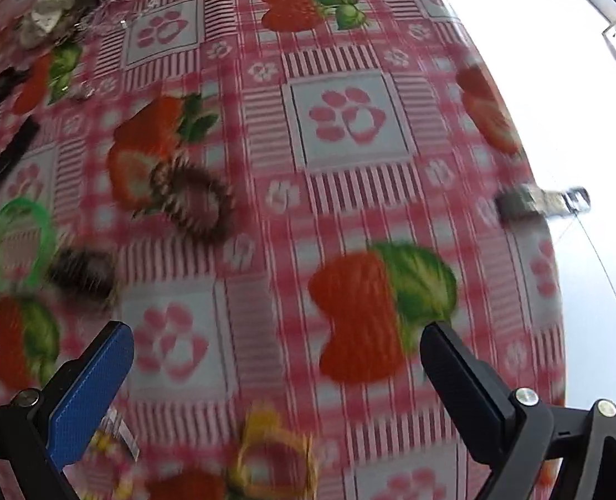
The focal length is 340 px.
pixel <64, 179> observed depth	199 mm
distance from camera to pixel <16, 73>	213 mm
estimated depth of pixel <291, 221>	191 mm
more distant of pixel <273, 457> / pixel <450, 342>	pixel <273, 457>
